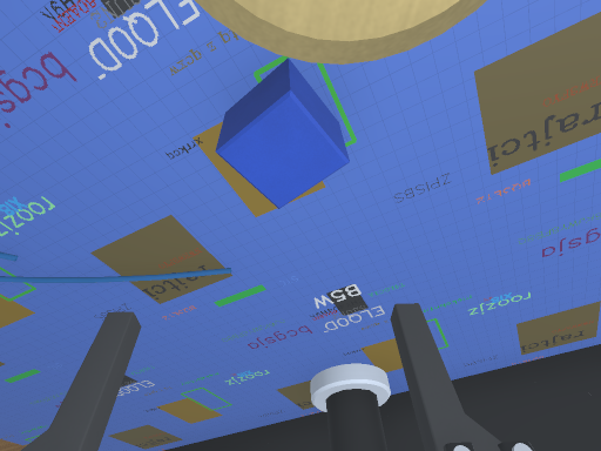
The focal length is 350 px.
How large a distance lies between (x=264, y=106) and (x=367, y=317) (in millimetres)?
234

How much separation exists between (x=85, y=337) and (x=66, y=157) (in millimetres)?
199

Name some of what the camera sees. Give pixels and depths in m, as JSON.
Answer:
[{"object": "cube", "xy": [282, 136], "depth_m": 0.152}]

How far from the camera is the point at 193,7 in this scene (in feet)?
0.51

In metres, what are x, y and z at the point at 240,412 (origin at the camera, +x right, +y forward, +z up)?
(-0.078, 0.458, -0.242)

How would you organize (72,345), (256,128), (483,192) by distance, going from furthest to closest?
(72,345) > (483,192) > (256,128)

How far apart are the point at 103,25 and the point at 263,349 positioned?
0.29 meters

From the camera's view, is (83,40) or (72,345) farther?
(72,345)

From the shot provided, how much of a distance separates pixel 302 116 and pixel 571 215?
0.723 ft

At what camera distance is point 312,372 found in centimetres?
39.3

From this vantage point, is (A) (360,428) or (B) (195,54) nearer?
(B) (195,54)

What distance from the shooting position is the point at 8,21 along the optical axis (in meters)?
0.16

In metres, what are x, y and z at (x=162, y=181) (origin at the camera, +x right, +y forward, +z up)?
(-0.084, 0.216, 0.027)

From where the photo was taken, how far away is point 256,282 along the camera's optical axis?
28.4 centimetres

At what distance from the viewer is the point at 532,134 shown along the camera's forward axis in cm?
20.6

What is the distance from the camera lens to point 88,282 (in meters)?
0.27

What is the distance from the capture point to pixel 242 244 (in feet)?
0.84

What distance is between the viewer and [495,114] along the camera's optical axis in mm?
196
